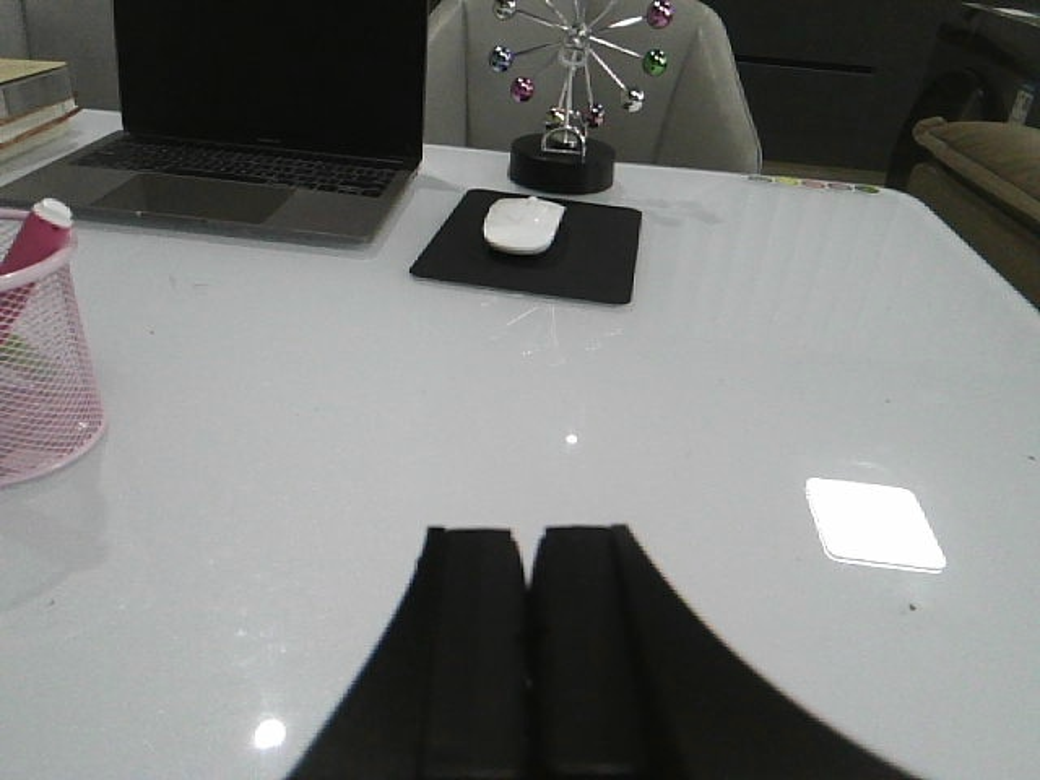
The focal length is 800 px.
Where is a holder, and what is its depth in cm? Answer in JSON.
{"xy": [47, 377], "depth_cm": 35.6}
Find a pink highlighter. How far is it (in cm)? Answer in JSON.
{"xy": [38, 238], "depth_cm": 33.7}
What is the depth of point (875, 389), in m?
0.492
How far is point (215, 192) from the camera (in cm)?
66.9
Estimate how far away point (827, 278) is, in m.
0.635
